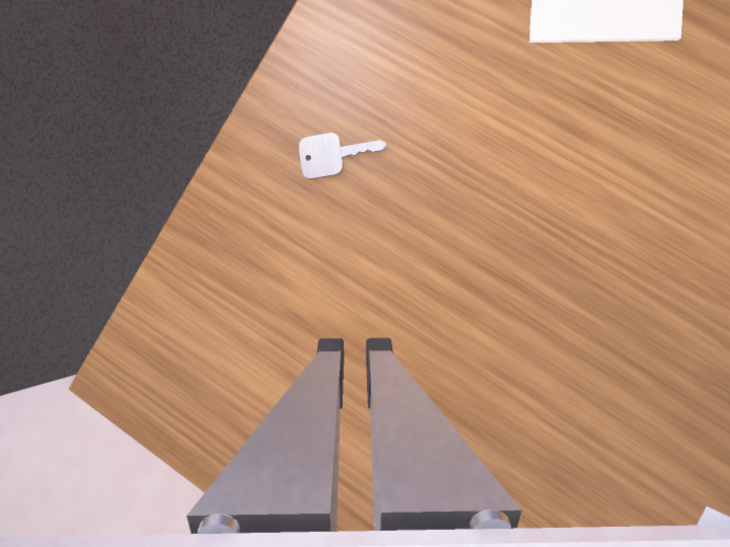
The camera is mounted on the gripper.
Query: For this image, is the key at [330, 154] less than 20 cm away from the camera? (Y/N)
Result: N
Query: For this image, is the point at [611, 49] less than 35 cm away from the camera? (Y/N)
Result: Y
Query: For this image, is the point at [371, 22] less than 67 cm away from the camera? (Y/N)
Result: Y
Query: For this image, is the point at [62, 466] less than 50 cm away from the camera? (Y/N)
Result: Y
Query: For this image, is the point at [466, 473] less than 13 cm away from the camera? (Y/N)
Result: Y
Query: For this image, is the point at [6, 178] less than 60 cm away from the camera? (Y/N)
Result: N
